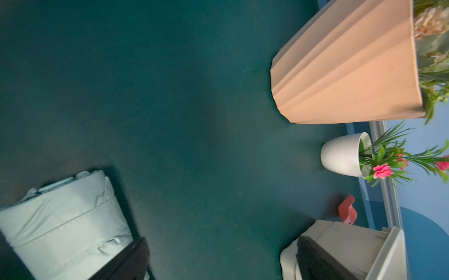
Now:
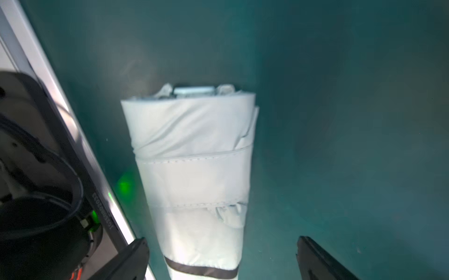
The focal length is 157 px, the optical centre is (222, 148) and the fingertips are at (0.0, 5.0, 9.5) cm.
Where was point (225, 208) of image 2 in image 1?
[105, 244]
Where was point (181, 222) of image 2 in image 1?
[74, 274]
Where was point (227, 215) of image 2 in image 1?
[110, 249]
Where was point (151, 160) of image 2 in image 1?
[29, 242]
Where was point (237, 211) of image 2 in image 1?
[116, 242]
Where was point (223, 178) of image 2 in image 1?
[95, 226]
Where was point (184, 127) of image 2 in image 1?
[50, 209]
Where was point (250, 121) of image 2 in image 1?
[103, 185]
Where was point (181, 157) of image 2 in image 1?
[55, 228]
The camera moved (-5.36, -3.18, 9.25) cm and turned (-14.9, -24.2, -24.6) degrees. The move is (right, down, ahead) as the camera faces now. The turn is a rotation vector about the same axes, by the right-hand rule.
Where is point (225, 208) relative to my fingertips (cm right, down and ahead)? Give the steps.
In image 1: (105, 244)
Lens distortion: small, but non-square pixels can throw off triangulation
Depth by eye ~ 9.5 cm
Right of the camera ~ 0.2 cm
Down from the camera ~ 3.4 cm
Offset = (right, down, depth) - fingertips = (0.2, 3.4, 9.5) - (0.0, 5.0, 9.5) = (0.2, -1.6, 0.0) cm
Between the fingers? maybe
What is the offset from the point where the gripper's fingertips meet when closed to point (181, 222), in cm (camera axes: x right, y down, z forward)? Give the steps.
In image 1: (74, 274)
Lens distortion: small, but non-square pixels can throw off triangulation
Depth by eye ~ 9.4 cm
Right of the camera ~ -2.4 cm
Down from the camera ~ 4.1 cm
Offset = (right, down, depth) - fingertips = (-2.4, 4.1, 9.4) - (0.0, 5.0, 9.5) = (-2.4, -0.9, -0.1) cm
Between the fingers? maybe
